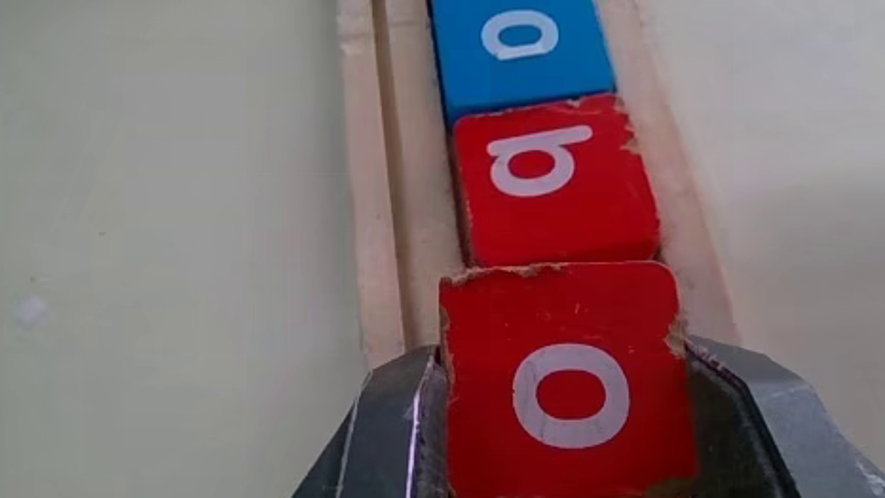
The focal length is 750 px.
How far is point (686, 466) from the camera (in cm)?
8.7
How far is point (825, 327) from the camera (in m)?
0.12
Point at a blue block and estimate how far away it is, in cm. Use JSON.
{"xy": [517, 38], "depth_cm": 13.9}
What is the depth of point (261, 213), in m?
0.14
